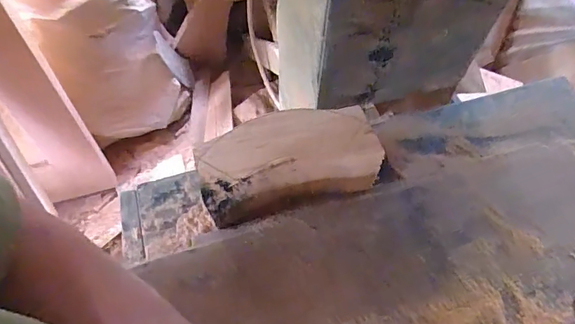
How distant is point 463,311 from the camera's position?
433 millimetres

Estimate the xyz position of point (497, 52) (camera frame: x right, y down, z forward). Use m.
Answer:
(0.715, -0.371, 1.442)

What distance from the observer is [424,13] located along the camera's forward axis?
450 mm

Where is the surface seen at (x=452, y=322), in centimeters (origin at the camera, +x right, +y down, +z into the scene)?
(16.7, 16.2, 42.9)

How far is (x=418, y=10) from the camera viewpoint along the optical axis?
0.44 meters

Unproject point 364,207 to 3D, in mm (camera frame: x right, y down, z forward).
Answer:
(89, 53, 485)

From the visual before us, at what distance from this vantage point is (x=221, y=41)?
4.846 feet

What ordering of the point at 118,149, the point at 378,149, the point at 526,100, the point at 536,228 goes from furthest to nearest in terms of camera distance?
the point at 118,149, the point at 526,100, the point at 536,228, the point at 378,149

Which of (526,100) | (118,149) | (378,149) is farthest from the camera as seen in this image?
(118,149)

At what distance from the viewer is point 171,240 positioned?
0.49m

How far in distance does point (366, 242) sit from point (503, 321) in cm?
15.5

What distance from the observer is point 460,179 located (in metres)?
0.51

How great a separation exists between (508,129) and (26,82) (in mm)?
1069

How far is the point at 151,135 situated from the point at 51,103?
1.234ft

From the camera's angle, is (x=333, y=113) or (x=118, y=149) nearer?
(x=333, y=113)

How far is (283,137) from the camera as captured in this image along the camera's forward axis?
436mm

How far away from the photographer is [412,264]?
45.4cm

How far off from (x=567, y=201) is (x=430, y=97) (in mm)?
216

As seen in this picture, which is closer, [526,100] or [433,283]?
[433,283]

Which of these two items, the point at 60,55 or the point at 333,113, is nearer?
the point at 333,113

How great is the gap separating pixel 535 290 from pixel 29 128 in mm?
1235

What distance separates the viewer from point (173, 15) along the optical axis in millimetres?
1719

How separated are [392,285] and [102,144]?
3.968 feet
